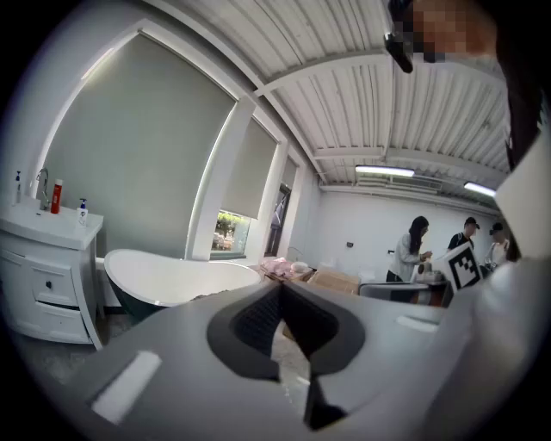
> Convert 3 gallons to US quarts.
3 gallons is equal to 12 US quarts.
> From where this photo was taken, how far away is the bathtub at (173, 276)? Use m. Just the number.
0.92
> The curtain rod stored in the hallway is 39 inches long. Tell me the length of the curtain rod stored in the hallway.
The curtain rod is 39 inches long.
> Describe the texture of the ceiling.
Ridged, like corrugated panels
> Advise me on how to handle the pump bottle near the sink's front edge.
Grip its body, keep it upright
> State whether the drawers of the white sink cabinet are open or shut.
Shut
